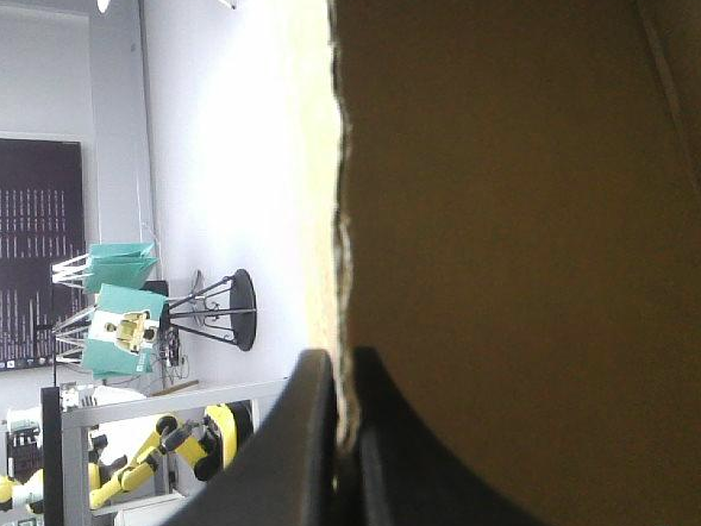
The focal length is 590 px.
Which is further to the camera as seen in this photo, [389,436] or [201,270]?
[201,270]

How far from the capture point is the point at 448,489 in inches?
2.82

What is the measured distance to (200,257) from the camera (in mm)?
4469

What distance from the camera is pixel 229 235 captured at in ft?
12.808

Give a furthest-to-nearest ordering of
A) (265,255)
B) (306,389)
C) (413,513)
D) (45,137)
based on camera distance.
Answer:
1. (45,137)
2. (265,255)
3. (306,389)
4. (413,513)

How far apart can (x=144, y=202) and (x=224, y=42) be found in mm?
2252

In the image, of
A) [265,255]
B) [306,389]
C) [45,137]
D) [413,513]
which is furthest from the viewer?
[45,137]

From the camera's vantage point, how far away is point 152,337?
3.593 meters

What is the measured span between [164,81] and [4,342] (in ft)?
8.079

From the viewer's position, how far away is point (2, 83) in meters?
5.071

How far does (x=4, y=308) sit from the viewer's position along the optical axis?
460.2cm

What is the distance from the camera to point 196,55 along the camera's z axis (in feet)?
13.986

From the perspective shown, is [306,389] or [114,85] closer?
[306,389]

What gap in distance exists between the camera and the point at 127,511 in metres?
4.784

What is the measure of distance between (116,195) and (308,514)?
578.5cm

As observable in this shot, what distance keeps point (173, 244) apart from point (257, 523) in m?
5.212

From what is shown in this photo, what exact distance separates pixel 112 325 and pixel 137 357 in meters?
0.246

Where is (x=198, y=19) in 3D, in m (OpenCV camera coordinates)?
(-1.104, -1.768, 4.195)

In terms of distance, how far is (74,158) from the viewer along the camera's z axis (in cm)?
512.9

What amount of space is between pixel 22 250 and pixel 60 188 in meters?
0.624

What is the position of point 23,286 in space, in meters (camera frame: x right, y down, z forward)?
(-2.623, 0.185, 4.709)

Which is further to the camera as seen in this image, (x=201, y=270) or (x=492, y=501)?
(x=201, y=270)

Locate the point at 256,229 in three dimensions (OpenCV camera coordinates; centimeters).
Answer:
(-56.2, -20.3, 349.1)
